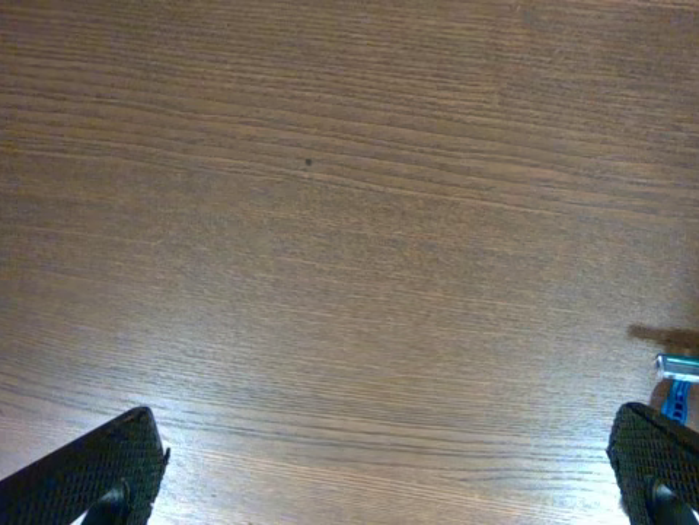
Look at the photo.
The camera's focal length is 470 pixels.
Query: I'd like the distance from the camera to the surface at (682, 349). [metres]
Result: Around 0.246m.
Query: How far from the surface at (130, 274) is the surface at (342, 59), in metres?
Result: Looks like 0.178m.
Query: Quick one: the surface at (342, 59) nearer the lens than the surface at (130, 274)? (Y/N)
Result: Y
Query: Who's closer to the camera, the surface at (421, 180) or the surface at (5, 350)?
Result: That would be the surface at (421, 180).
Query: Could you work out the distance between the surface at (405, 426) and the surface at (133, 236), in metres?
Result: roughly 0.198m
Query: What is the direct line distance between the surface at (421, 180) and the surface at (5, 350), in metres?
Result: That's roughly 0.288m.
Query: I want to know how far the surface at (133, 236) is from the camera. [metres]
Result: Depth: 0.291m.
